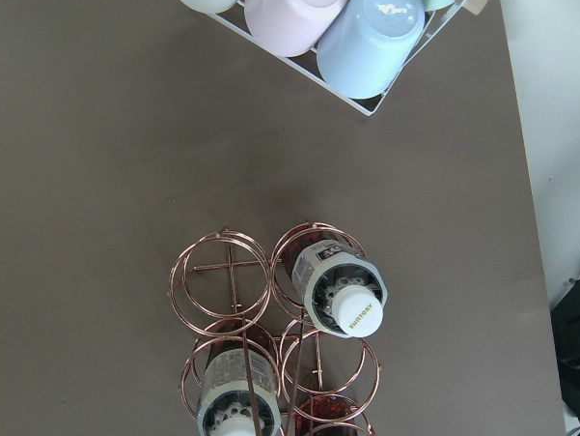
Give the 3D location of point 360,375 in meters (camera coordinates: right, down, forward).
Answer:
(0.081, 0.180, 0.513)

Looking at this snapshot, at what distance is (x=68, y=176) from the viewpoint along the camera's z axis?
484 mm

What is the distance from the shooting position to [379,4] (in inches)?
12.97

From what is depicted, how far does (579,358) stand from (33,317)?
2.058 ft

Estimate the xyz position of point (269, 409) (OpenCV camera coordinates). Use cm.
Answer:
(-1.4, 13.7, 31.9)

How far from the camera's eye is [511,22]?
593 millimetres

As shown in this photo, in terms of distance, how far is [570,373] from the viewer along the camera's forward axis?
53.7 centimetres

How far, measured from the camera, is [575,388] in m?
0.544

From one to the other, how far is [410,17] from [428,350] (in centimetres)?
35.6

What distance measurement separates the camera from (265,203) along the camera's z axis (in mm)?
496

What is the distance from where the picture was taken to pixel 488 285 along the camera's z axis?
51.3 centimetres

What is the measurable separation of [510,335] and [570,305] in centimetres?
12.2

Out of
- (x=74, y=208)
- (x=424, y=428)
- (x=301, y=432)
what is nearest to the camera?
(x=301, y=432)

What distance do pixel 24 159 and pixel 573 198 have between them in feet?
2.237

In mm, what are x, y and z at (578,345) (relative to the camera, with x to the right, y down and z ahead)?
(331, 146, 514)

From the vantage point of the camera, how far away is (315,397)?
0.477 meters

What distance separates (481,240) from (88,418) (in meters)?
0.486

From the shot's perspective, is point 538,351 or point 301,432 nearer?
point 301,432

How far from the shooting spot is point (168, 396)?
50.4 cm

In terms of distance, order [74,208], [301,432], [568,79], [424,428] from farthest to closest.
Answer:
[568,79] → [424,428] → [74,208] → [301,432]

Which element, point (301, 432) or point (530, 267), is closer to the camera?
point (301, 432)

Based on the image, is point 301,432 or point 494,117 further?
point 494,117

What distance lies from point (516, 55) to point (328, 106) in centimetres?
29.1
